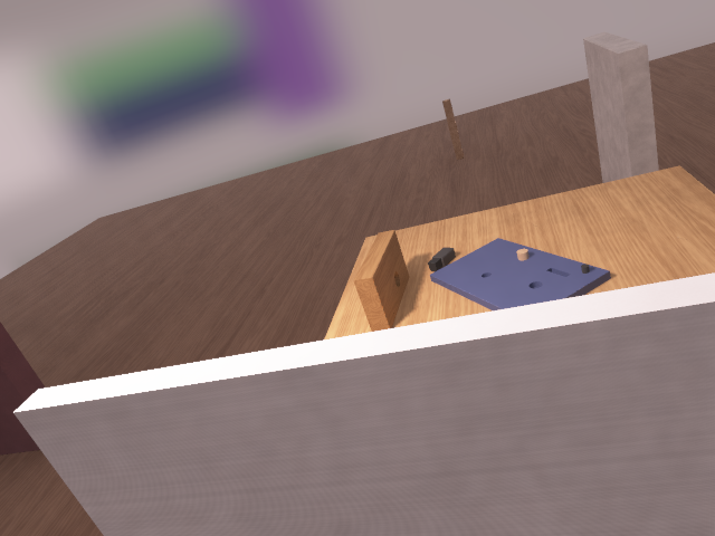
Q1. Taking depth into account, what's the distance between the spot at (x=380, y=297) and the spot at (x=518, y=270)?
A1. About 18.9 cm

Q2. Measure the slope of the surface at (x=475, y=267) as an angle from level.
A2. About 0°

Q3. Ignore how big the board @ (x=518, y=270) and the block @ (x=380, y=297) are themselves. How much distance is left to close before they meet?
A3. About 3.8 cm

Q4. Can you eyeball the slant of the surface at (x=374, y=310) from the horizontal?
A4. About 90°

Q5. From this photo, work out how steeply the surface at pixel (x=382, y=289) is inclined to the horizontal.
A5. About 89°

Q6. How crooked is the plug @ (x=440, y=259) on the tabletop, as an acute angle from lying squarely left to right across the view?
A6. About 48°

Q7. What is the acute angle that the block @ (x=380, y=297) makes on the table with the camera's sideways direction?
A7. About 75°

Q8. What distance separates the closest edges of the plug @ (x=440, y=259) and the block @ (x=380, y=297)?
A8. About 3.2 cm

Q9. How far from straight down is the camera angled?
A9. About 67°

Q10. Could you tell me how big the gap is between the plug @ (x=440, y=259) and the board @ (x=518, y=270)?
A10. About 1.3 cm

